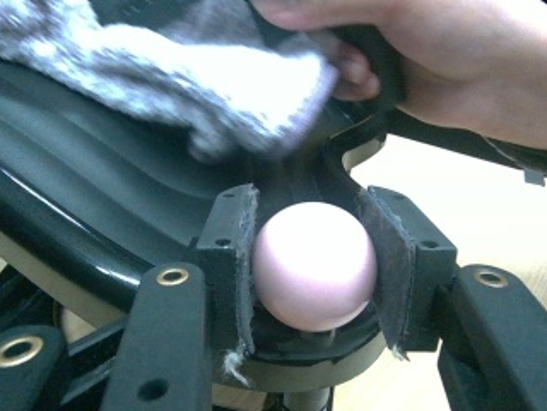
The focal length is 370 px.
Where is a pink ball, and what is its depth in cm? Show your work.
Location: (313, 256)
Endpoints: (315, 202), (315, 331)
Apparent span = 331 − 202 = 129 px
Real span ≈ 3.2 cm
Depth = focal length × real span / apparent span = 370 × 3.2 / 129 = 9.2 cm
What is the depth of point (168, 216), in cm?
12.4
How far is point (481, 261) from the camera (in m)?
0.302
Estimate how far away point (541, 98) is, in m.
0.163
